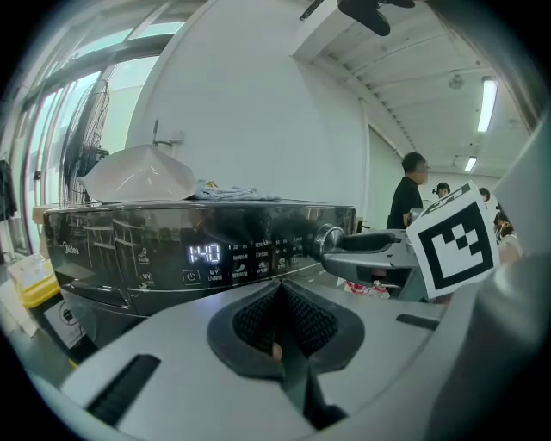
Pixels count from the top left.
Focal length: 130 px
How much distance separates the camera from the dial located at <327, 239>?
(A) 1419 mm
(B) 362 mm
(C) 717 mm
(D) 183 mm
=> D
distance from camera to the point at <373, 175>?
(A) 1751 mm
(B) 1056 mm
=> A
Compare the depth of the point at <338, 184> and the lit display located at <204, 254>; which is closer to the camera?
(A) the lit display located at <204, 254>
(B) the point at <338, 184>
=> A
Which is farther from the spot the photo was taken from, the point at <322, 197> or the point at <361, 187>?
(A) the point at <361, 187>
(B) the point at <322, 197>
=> A
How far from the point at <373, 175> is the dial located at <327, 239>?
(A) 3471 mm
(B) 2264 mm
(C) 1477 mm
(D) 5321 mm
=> B
